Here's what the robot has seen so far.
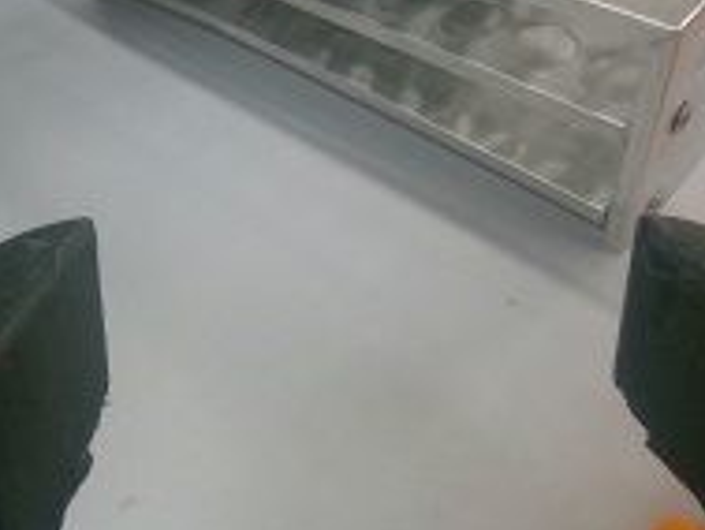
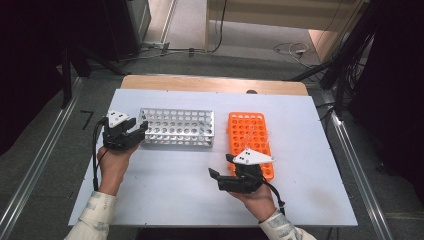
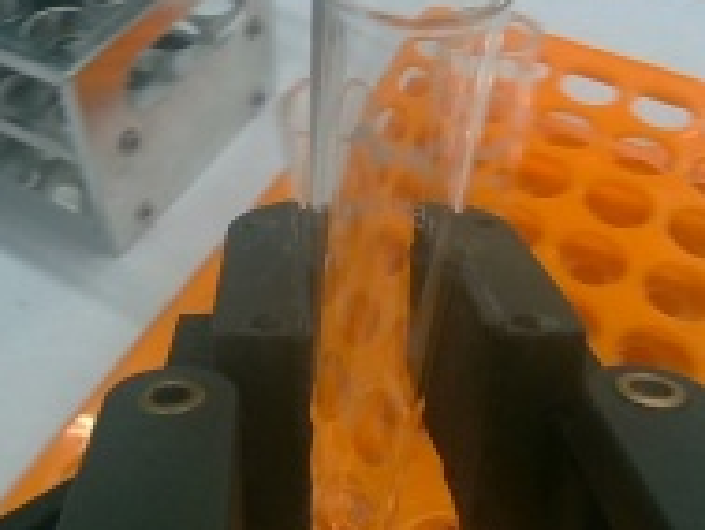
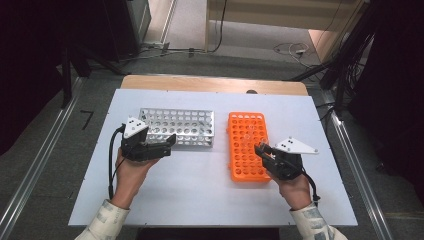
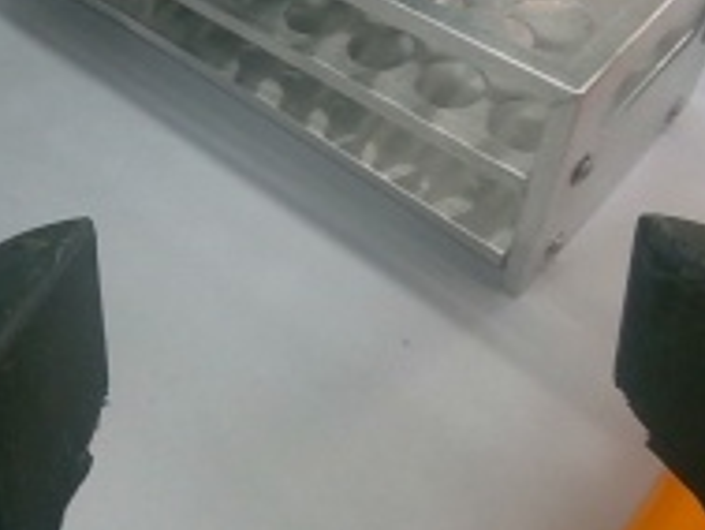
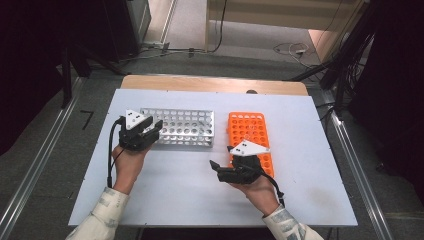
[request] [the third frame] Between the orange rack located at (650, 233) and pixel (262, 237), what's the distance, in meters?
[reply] 0.149
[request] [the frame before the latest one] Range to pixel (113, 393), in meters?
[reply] 0.208
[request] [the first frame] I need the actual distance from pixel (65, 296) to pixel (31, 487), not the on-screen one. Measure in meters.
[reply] 0.021
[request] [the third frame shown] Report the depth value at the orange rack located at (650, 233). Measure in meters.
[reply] 0.215
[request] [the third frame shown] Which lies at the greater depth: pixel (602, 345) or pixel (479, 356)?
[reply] pixel (602, 345)
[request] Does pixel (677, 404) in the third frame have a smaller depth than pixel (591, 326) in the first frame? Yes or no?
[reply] Yes
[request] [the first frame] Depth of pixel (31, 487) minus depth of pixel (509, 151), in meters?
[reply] -0.165
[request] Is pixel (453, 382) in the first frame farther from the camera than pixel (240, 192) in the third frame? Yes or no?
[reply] No
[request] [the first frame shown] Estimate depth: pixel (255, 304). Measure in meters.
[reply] 0.231
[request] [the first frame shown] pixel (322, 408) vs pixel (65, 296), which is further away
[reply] pixel (322, 408)
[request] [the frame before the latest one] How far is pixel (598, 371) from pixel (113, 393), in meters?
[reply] 0.126
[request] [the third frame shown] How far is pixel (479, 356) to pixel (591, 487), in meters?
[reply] 0.016
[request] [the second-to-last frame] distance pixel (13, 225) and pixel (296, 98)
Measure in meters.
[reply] 0.094
